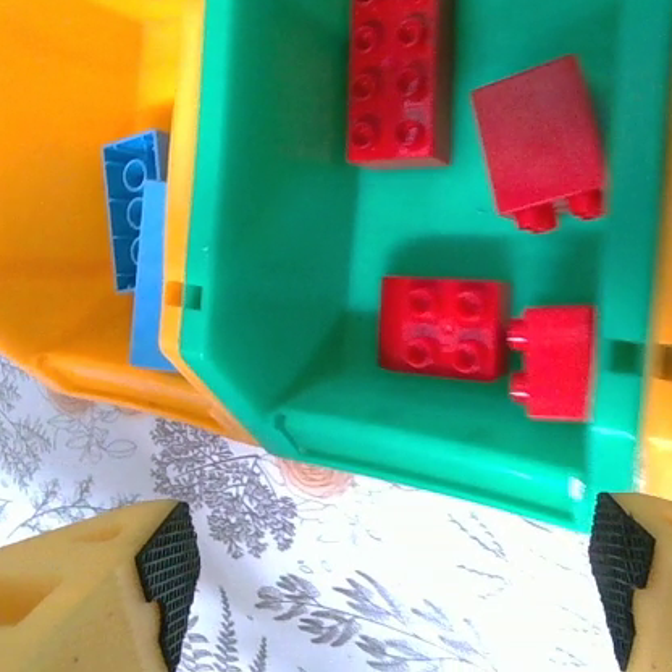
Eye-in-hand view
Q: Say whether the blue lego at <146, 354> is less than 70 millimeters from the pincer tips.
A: No.
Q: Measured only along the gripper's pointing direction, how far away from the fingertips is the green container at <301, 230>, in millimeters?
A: Approx. 125 millimeters.
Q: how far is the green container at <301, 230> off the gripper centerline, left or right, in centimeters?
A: Left by 2.8 centimeters.
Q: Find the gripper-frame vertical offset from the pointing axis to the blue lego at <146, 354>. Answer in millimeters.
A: Down by 38 millimeters.
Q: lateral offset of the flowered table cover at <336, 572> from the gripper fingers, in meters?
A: Left by 0.020 meters.
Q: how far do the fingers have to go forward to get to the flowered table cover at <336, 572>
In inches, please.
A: Approx. 4.2 inches.
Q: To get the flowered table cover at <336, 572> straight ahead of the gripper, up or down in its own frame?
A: Down.
